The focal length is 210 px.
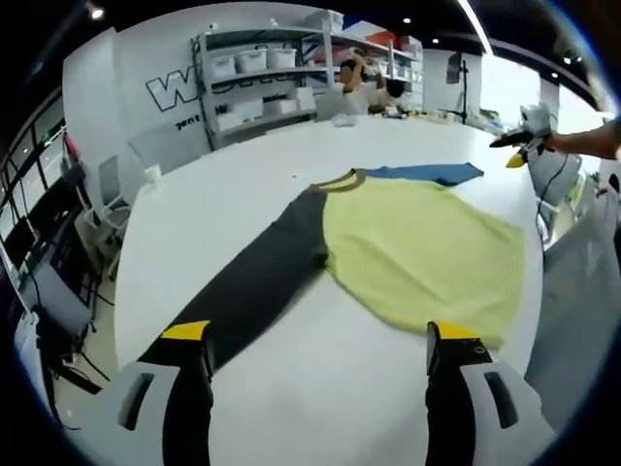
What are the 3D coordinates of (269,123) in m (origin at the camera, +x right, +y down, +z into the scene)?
(-0.592, -1.414, 2.390)

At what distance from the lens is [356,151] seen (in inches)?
24.54

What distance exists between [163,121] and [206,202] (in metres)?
2.20

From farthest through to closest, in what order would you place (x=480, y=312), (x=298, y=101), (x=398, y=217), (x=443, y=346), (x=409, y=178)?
(x=298, y=101) → (x=409, y=178) → (x=398, y=217) → (x=480, y=312) → (x=443, y=346)

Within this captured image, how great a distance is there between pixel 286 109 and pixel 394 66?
245.5 cm

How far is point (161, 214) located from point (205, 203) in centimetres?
14.5

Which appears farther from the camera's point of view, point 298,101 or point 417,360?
point 298,101

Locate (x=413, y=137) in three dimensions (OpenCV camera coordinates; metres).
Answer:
(0.453, -0.432, 0.793)

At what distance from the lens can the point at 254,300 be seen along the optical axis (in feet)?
0.76

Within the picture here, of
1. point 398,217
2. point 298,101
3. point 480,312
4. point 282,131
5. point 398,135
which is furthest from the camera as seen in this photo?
point 298,101

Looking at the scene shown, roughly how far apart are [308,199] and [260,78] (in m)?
2.69

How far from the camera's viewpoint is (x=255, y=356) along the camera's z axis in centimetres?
17.9

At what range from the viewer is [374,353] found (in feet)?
0.57

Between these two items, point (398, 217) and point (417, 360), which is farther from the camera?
point (398, 217)

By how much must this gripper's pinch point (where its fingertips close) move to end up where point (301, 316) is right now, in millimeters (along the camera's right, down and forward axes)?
(-12, 44, 92)

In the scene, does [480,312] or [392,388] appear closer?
[392,388]

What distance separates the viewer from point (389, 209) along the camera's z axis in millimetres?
356

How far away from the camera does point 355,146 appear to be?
0.68 meters

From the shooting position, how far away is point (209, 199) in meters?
0.46

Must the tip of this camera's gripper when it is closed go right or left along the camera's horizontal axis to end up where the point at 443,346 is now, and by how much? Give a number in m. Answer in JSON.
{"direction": "right", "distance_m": 0.061}

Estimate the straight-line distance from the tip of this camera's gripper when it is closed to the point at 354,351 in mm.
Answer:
97

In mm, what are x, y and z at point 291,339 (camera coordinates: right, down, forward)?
(-24, 113, 195)

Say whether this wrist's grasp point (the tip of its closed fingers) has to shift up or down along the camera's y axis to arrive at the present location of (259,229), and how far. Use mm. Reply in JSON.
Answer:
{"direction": "up", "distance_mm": 55}

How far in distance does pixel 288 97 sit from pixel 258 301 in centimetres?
275.9

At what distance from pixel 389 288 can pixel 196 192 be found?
0.53 metres

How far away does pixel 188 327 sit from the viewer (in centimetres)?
8.5

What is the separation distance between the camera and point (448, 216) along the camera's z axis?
0.33 meters
